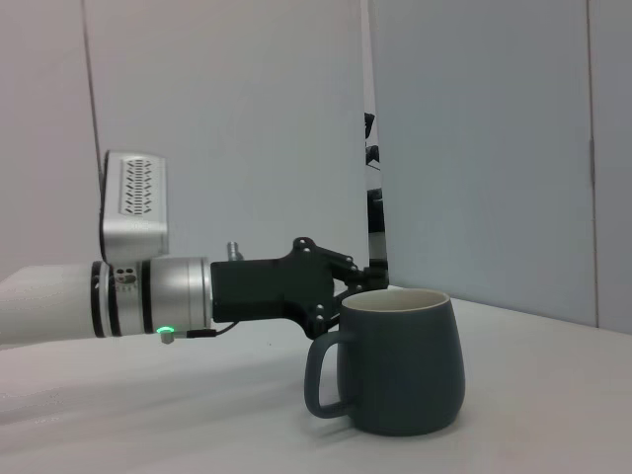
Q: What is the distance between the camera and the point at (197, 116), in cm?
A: About 81.2 centimeters.
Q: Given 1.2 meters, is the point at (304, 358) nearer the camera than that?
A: Yes.
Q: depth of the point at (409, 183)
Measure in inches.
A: I'd say 35.6 inches.
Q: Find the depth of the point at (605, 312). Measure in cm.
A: 63.3 centimeters, roughly.
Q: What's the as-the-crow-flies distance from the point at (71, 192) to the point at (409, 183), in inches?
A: Estimated: 18.5 inches.
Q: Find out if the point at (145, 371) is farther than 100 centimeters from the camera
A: No.
